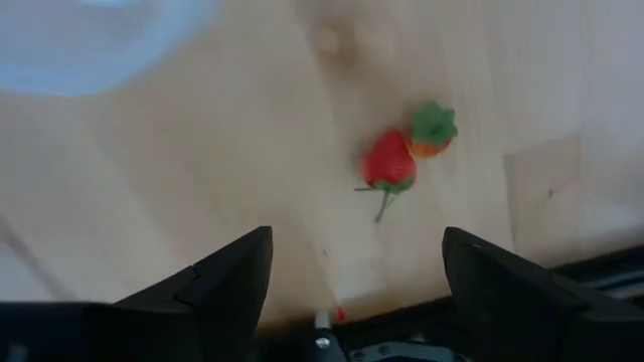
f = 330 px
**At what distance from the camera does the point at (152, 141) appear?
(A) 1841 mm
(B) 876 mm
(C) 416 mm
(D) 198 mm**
D

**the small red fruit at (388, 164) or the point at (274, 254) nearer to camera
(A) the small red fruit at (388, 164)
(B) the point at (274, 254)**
B

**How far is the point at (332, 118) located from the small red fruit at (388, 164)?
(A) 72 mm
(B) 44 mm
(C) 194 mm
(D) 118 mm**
B

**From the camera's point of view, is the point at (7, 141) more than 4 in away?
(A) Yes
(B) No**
A

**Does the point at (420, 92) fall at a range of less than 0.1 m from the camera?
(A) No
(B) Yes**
A

